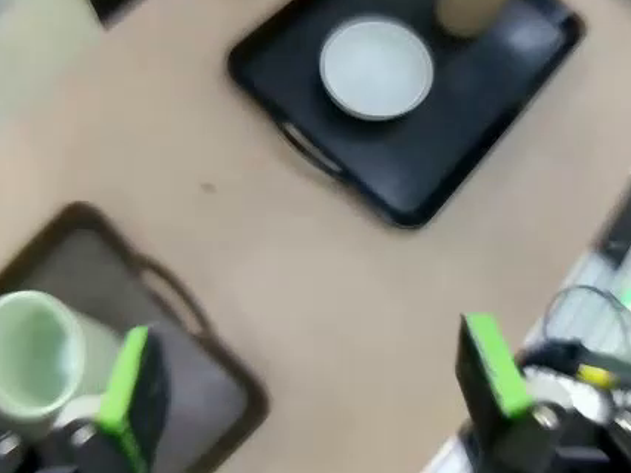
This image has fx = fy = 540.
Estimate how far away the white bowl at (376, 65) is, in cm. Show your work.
Physical span ≈ 12.0 cm
Edge pixels: (319, 68), (432, 68)
Span in pixels = 432 - 319 = 113 px
Distance from the camera = focal length * physical span / span in pixels = 540 * 12.0 / 113 = 57.3 cm
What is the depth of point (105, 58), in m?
0.570
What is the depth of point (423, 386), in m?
0.506
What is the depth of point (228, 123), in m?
0.565
